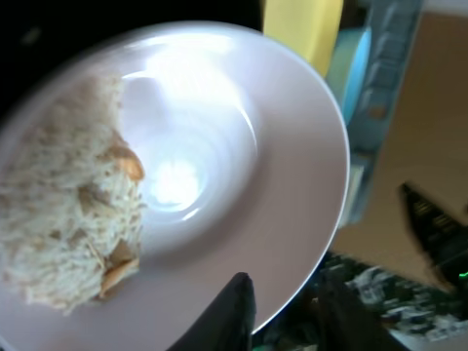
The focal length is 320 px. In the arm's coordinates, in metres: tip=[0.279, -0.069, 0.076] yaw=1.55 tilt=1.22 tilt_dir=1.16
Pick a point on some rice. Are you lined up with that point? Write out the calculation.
Rice: pixel (79, 189)
Where the gripper would land if it went straight down: (110, 220)
Gap right in the picture ~ -0.002 m
Gap up in the picture ~ 0.019 m
Picture right, in the arm's axes = (cos(yaw), sin(yaw)) = (cos(1.55), sin(1.55)) = (0.021, 1.000)
Picture up, in the arm's axes = (-sin(yaw), cos(yaw)) = (-1.000, 0.021)
Move = gap right * picture right + gap up * picture up = -0.002 * (0.021, 1.000) + 0.019 * (-1.000, 0.021) = (-0.019, -0.002) m
New position = tip + move = (0.279, -0.069) + (-0.019, -0.002) = (0.260, -0.071) m
Distance to move = sqrt((-0.019)**2 + (-0.002)**2) = 0.019 m
Lined up (within 0.02 m)? 0.019 < 0.02, so yes
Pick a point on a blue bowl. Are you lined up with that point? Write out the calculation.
Blue bowl: pixel (350, 57)
Where the gripper would land if it went straight down: (110, 220)
Gap right in the picture ~ 0.283 m
Gap up in the picture ~ -0.063 m (measured in the arm's xy plane; from this camera angle, the point appears above the landing spot)
Picture right, in the arm's axes = (cos(yaw), sin(yaw)) = (cos(1.55), sin(1.55)) = (0.021, 1.000)
Picture up, in the arm's axes = (-sin(yaw), cos(yaw)) = (-1.000, 0.021)
Move = gap right * picture right + gap up * picture up = 0.283 * (0.021, 1.000) + (-0.063) * (-1.000, 0.021) = (0.069, 0.282) m
New position = tip + move = (0.279, -0.069) + (0.069, 0.282) = (0.348, 0.213) m
Distance to move = sqrt(0.069**2 + 0.282**2) = 0.290 m
Lined up (within 0.02 m)? 0.290 >= 0.02, so no
